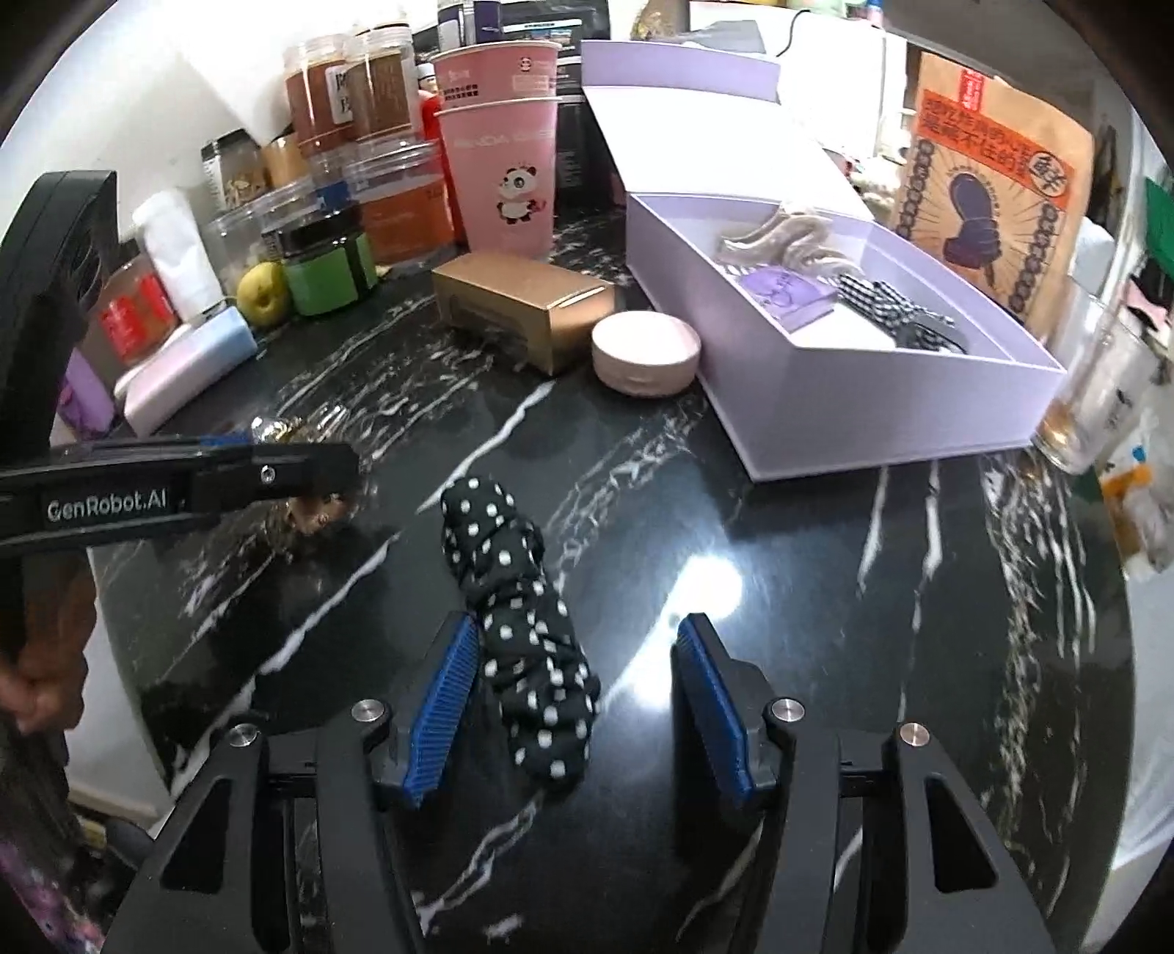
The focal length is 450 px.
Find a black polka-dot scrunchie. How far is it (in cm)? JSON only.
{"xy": [540, 677], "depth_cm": 10.2}
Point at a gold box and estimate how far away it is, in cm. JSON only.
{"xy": [536, 310], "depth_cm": 18.3}
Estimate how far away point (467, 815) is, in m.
0.095
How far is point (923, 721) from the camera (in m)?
0.099
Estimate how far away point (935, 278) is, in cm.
22.7
